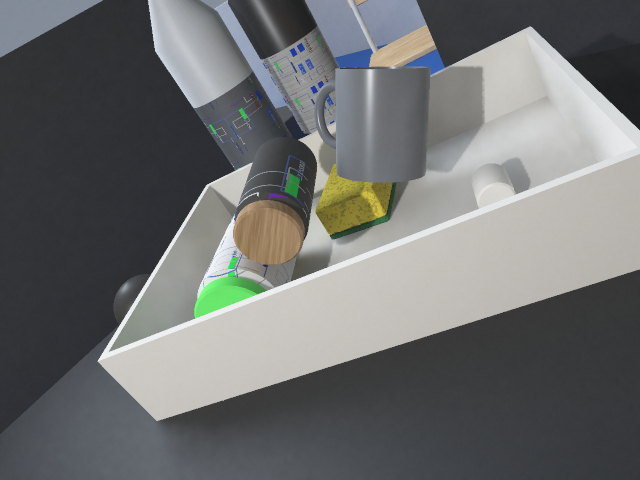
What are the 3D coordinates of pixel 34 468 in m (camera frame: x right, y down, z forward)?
(-0.259, 0.207, 0.488)

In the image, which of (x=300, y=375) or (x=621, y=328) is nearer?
(x=621, y=328)

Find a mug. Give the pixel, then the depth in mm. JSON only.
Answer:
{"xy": [378, 122], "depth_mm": 449}

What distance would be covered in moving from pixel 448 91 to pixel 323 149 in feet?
0.493

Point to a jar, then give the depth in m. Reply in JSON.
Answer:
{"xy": [276, 202], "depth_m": 0.417}

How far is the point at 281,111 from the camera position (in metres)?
2.533

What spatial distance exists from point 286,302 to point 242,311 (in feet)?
0.108

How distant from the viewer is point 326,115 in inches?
28.40

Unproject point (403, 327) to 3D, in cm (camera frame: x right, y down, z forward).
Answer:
(5.7, 5.9, 36.5)

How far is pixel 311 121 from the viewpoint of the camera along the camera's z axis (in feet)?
2.395

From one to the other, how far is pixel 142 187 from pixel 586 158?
79.6 cm

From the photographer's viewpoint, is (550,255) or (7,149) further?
(7,149)

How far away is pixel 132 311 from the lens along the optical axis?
1.515ft

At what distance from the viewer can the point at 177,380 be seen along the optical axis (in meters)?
0.419

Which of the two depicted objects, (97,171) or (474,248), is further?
(97,171)

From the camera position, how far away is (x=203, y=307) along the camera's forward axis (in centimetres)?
43.2

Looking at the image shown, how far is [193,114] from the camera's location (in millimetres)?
1068

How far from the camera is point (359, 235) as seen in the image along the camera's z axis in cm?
52.2

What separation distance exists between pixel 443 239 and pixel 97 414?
376 mm
